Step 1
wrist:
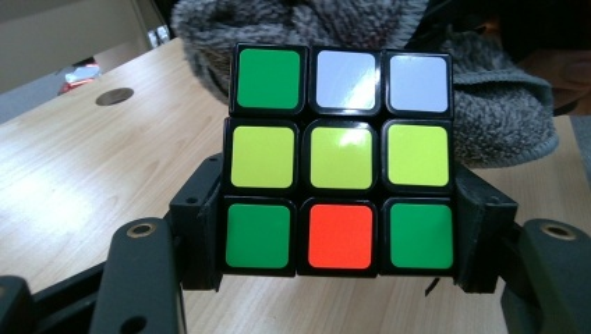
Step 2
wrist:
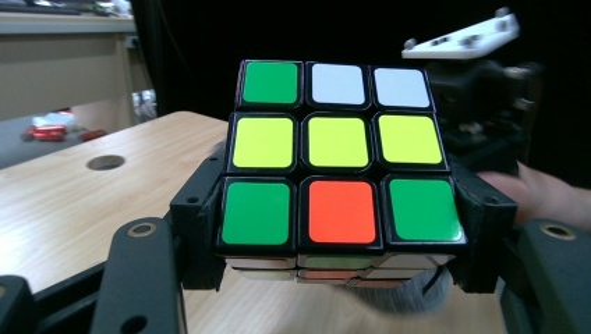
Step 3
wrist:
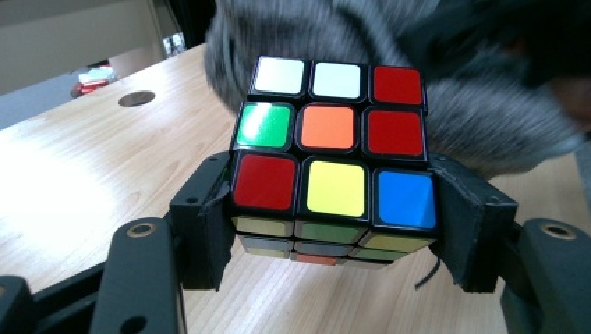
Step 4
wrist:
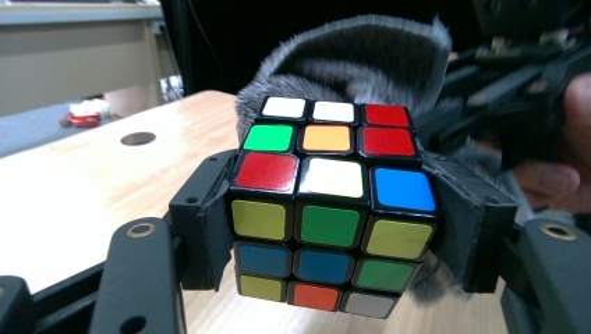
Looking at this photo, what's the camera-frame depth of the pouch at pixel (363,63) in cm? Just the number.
14.0
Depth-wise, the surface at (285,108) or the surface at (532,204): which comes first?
surface at (285,108)
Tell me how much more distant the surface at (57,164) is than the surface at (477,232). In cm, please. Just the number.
31.3
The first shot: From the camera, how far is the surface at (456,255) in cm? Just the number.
7.8
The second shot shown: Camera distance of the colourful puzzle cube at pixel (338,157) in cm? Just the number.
8.5
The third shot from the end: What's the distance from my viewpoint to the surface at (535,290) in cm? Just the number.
5.5
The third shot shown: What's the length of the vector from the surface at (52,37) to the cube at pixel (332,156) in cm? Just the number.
173.0
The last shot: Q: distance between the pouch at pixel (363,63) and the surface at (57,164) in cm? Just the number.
41.0
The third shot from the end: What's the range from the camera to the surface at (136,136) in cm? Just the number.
53.0
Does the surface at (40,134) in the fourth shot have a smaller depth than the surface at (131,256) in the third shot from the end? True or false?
False
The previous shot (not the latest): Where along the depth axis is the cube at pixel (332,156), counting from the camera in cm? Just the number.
8.7
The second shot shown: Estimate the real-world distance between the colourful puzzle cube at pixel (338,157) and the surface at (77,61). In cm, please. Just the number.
186.1
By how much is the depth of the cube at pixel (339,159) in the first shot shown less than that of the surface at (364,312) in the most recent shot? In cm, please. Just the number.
2.1
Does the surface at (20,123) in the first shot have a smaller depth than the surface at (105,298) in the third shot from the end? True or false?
False
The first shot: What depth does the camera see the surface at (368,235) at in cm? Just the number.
7.8
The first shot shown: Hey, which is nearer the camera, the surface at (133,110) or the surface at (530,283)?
surface at (530,283)
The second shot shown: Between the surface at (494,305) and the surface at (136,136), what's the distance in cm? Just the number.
56.1
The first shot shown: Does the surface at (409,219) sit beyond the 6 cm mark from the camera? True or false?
True
